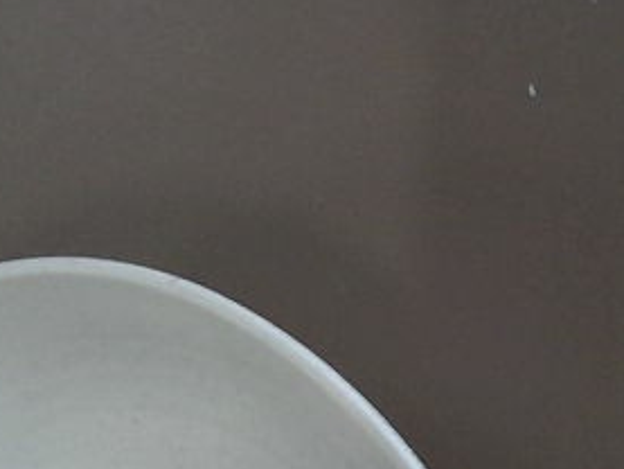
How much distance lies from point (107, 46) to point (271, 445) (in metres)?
0.109

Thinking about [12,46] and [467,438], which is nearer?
[467,438]

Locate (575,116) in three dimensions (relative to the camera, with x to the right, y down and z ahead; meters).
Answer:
(0.050, -0.023, 0.195)

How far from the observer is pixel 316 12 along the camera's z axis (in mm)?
230

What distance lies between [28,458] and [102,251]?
0.050 m

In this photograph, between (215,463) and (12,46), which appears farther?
(12,46)

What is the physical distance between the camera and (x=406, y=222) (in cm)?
21.0

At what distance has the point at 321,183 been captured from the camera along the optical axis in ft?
0.731

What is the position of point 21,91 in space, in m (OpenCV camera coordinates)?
(-0.070, -0.035, 0.274)

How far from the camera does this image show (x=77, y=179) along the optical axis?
25.9 cm

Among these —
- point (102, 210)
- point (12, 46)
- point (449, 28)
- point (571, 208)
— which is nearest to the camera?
point (571, 208)

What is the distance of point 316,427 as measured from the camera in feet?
0.649

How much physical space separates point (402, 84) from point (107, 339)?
80mm

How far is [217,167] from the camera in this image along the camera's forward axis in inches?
9.37

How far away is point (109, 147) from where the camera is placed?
0.256 metres

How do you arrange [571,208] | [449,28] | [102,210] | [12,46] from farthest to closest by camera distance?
[12,46]
[102,210]
[449,28]
[571,208]

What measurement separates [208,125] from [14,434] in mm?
80

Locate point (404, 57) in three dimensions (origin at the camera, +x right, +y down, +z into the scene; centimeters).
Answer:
(1.9, -3.6, 21.7)

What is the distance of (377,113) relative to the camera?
0.218 m

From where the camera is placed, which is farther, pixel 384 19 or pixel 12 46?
pixel 12 46

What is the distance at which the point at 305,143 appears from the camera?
22.7cm

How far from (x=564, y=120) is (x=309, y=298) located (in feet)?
0.211

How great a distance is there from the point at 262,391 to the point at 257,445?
0.011 meters
